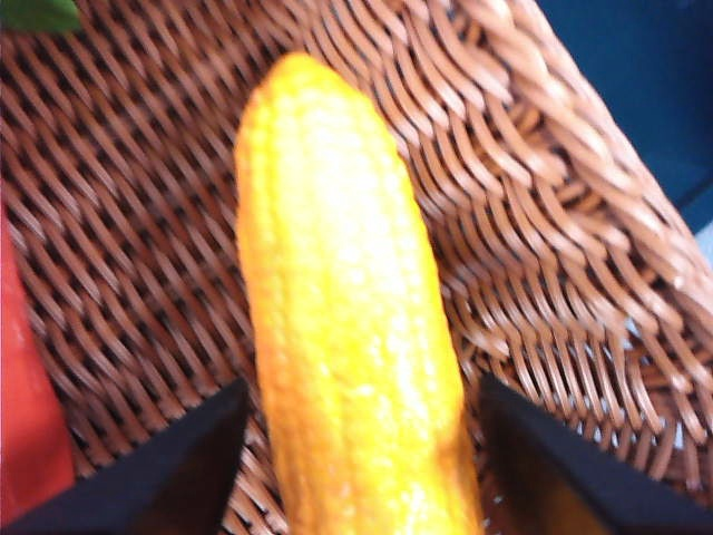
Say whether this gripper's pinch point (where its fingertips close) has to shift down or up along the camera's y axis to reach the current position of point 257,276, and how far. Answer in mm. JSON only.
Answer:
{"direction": "up", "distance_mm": 28}

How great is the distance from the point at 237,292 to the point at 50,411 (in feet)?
0.169

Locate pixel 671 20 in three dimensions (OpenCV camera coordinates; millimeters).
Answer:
(107, -87, 177)

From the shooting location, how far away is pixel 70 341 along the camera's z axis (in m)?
0.133

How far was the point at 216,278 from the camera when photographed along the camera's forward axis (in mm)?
140

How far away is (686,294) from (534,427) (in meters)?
0.046

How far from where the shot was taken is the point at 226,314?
14.0 cm

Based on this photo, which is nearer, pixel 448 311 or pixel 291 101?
pixel 291 101

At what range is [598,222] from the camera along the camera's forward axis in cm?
11.0

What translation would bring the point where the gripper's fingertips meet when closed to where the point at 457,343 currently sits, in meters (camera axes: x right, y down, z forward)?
(0.026, -0.007, 0.025)

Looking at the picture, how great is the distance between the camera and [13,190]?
132 millimetres

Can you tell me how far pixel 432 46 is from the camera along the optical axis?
11.2 cm

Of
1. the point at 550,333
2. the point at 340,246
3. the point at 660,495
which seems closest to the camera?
the point at 660,495

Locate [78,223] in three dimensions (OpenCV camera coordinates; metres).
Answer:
(-0.076, -0.012, 0.135)

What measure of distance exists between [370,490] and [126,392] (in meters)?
0.074

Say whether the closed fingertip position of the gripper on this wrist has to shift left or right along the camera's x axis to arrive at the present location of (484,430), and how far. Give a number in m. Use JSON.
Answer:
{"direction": "right", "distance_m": 0.026}

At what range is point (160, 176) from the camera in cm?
13.9

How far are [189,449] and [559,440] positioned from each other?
0.064 m

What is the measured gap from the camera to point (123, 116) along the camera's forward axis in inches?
5.42

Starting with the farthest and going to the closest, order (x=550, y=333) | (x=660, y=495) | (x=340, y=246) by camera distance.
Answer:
(x=550, y=333) > (x=340, y=246) > (x=660, y=495)

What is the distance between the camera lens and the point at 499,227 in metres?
0.122

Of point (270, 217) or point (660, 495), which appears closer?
point (660, 495)

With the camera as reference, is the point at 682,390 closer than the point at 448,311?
Yes

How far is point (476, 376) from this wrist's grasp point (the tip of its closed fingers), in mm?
41

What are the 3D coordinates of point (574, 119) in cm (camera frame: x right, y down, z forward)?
(4.3, -3.1, 10.5)

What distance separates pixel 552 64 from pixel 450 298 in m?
0.065
